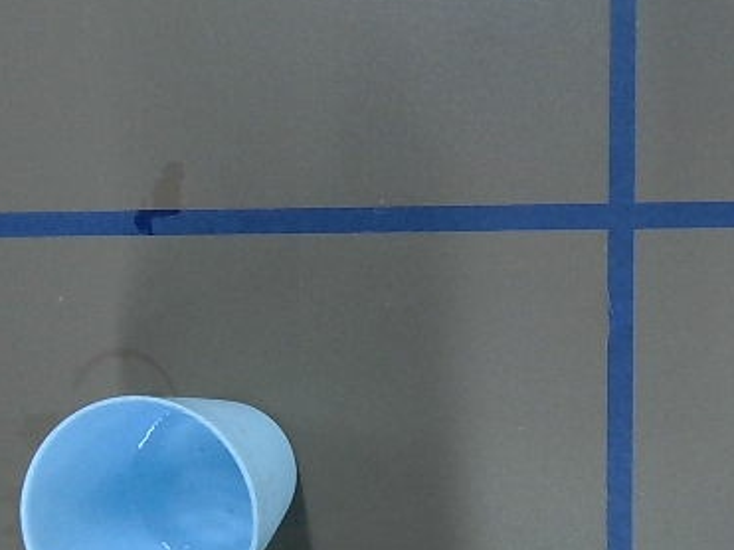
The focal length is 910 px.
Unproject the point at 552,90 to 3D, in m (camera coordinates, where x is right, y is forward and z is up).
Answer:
(0.071, 0.350, 0.071)

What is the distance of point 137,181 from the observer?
15.02 inches

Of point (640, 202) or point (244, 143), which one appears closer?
point (640, 202)

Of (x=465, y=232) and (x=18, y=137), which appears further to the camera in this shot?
(x=18, y=137)

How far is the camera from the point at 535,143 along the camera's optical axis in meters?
0.351

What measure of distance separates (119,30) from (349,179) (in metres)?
0.110

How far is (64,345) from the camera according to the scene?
0.386m

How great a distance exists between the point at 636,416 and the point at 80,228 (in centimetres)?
23.4

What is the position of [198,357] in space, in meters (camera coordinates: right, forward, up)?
(-0.067, 0.375, -0.033)

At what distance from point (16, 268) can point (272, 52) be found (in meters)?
0.136

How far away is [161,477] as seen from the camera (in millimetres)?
366

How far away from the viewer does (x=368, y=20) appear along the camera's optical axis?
0.365 metres

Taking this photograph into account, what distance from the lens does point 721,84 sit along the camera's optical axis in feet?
1.110

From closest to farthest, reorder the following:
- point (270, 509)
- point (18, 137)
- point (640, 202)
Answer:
point (270, 509)
point (640, 202)
point (18, 137)

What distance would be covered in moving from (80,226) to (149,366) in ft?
0.207

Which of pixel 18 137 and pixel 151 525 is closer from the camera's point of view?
pixel 151 525

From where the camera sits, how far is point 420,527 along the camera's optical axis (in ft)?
1.165

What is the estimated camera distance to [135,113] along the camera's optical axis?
382mm

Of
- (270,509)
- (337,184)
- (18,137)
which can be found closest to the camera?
(270,509)

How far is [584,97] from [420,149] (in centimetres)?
6.6

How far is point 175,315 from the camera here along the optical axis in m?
0.377

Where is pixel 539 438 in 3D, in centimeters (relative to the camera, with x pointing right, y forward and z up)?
(6.7, 34.7, -6.3)
